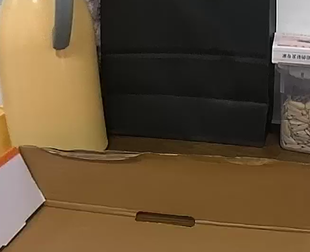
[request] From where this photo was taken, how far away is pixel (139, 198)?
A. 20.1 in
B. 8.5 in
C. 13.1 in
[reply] C
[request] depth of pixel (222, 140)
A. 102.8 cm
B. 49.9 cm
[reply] B
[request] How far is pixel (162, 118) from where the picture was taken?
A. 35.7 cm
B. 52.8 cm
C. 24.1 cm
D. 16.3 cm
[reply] B
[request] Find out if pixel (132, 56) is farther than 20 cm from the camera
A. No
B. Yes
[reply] B
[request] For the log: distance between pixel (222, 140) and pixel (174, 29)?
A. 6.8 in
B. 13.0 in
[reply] A
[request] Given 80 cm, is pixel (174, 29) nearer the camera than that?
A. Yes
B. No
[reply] A
